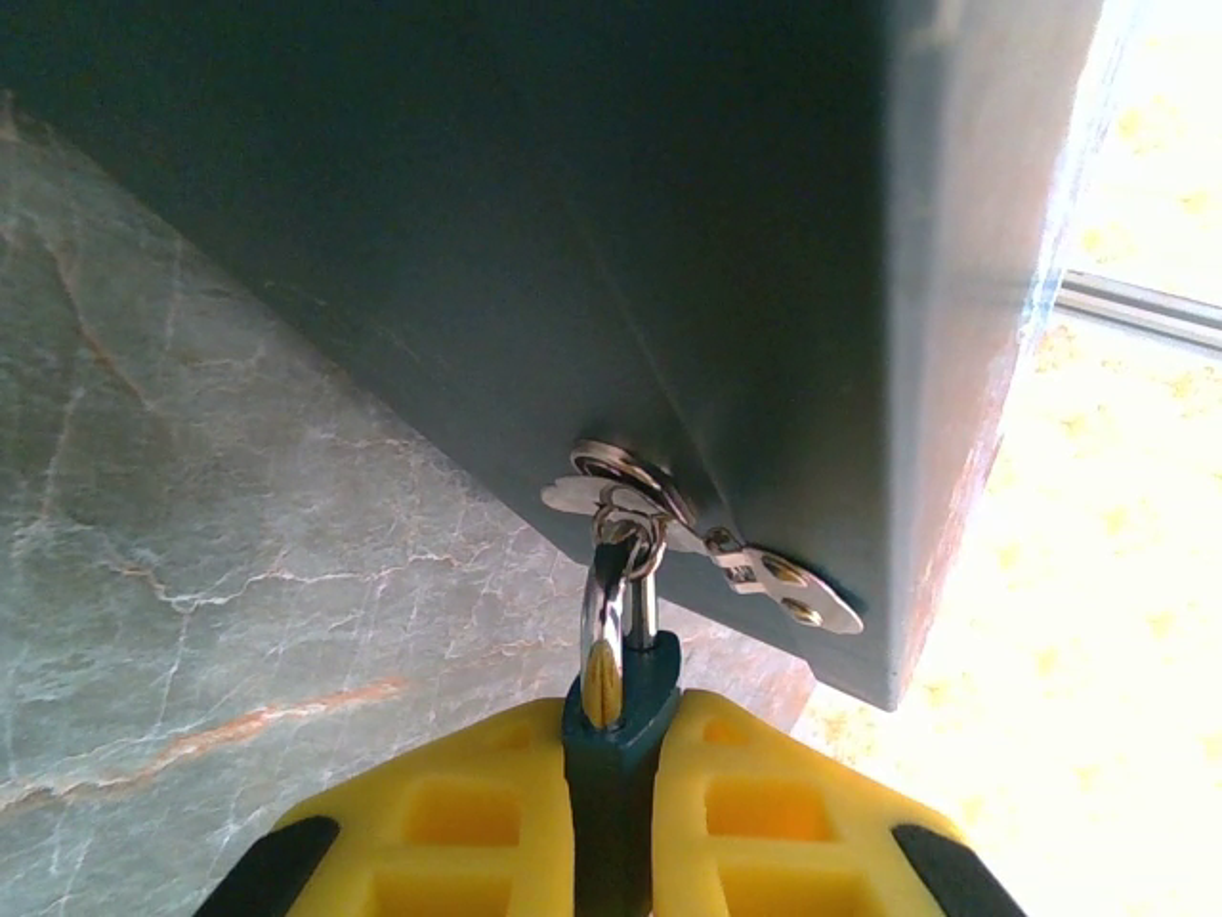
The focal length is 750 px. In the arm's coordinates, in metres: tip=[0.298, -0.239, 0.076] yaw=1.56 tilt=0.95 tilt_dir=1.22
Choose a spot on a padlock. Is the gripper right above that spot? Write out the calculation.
Padlock: at (646, 673)
Spot straight below the gripper: (299, 515)
Gap right in the picture: about 0.003 m
Gap up in the picture: about 0.014 m (as if seen from straight overhead; perspective puts the point's pixel below the landing spot)
Picture right, in the arm's axes = (cos(yaw), sin(yaw)) = (cos(1.56), sin(1.56)) = (0.011, 1.000)
Picture up, in the arm's axes = (-sin(yaw), cos(yaw)) = (-1.000, 0.011)
Move = gap right * picture right + gap up * picture up = 0.003 * (0.011, 1.000) + 0.014 * (-1.000, 0.011) = (-0.014, 0.003) m
Goal = tip + move = (0.298, -0.239) + (-0.014, 0.003) = (0.284, -0.236) m
Distance to move = sqrt((-0.014)^2 + 0.003^2) = 0.014 m
Lined up (within 0.02 m)? 0.014 < 0.02, so yes
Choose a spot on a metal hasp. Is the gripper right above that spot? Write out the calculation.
Metal hasp: at (764, 572)
Spot straight below the gripper: (299, 515)
Gap right in the picture: about 0.016 m
Gap up in the picture: about 0.024 m (as if seen from straight overhead; perspective puts the point's pixel below the landing spot)
Picture right, in the arm's axes = (cos(yaw), sin(yaw)) = (cos(1.56), sin(1.56)) = (0.011, 1.000)
Picture up, in the arm's axes = (-sin(yaw), cos(yaw)) = (-1.000, 0.011)
Move = gap right * picture right + gap up * picture up = 0.016 * (0.011, 1.000) + 0.024 * (-1.000, 0.011) = (-0.024, 0.016) m
Goal = tip + move = (0.298, -0.239) + (-0.024, 0.016) = (0.274, -0.223) m
Distance to move = sqrt((-0.024)^2 + 0.016^2) = 0.029 m
Lined up (within 0.02 m)? 0.029 >= 0.02, so no
